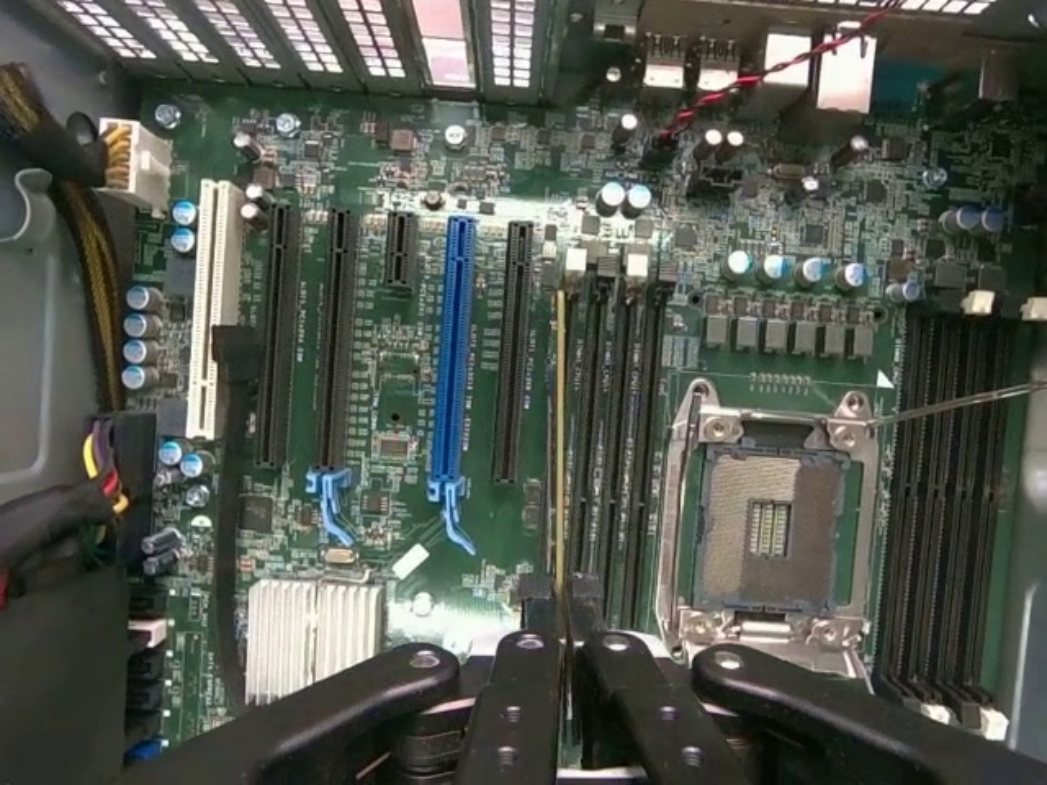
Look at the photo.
the empty processor socket real width - 48 millimeters
